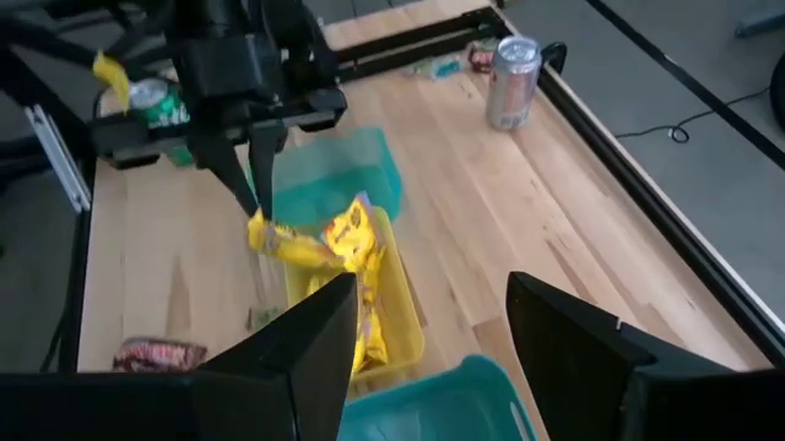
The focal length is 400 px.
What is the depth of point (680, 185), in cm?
156.0
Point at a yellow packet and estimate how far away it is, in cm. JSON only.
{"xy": [276, 240], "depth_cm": 31.2}
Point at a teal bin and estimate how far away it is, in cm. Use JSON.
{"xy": [459, 406], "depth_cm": 40.9}
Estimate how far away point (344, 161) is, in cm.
57.8
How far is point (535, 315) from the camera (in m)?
0.087
